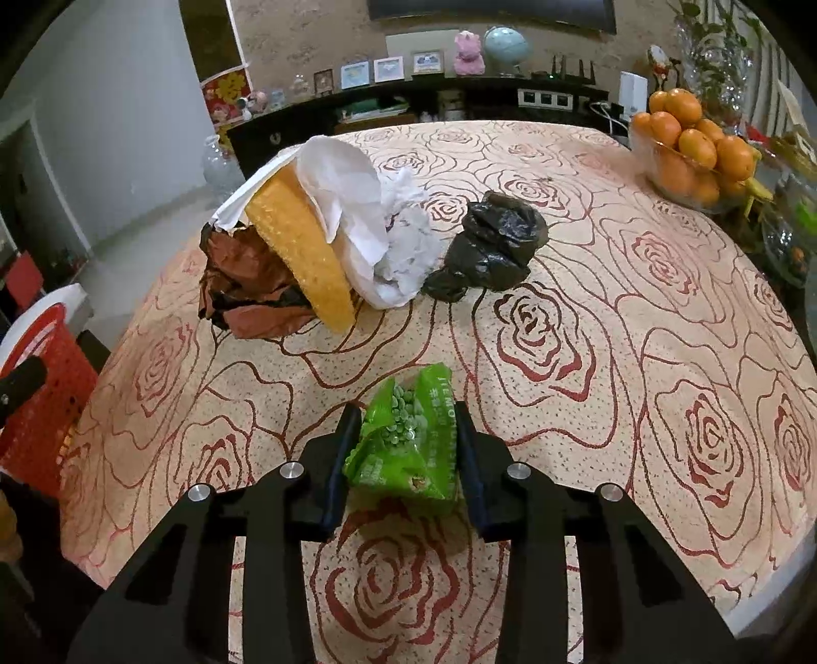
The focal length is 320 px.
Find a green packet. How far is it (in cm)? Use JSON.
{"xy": [404, 452], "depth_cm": 9.9}
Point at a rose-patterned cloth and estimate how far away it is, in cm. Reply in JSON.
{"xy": [645, 360], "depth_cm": 13.5}
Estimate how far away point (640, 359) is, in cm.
13.6
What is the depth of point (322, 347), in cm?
17.3
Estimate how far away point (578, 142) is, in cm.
37.9
